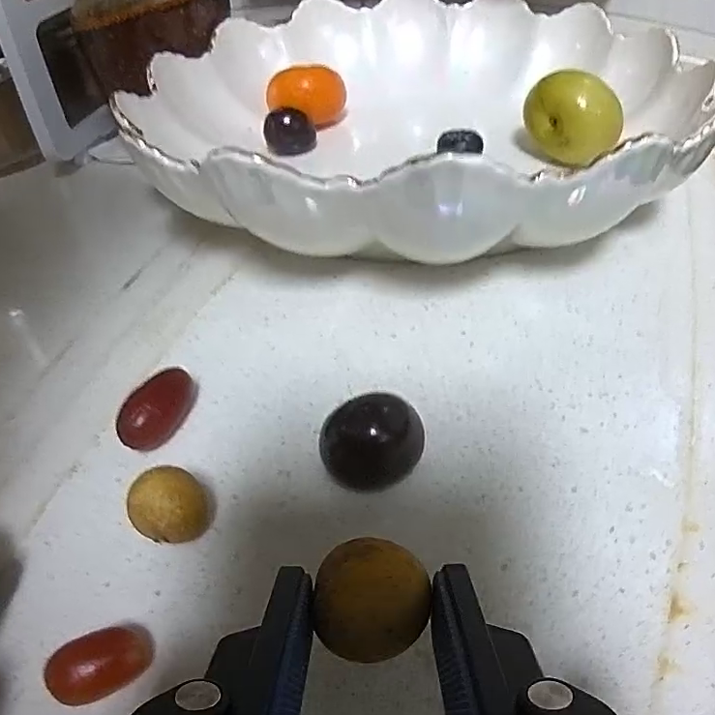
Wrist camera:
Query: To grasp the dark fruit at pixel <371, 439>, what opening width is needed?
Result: The estimated width of the dark fruit at pixel <371, 439> is 2.9 centimeters.
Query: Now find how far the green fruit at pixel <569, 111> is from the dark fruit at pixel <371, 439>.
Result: In the real scene, the dark fruit at pixel <371, 439> and the green fruit at pixel <569, 111> are separated by 18.8 centimeters, point to point.
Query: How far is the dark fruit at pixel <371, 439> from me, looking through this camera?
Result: In this image, the depth of the dark fruit at pixel <371, 439> is roughly 15.5 centimeters.
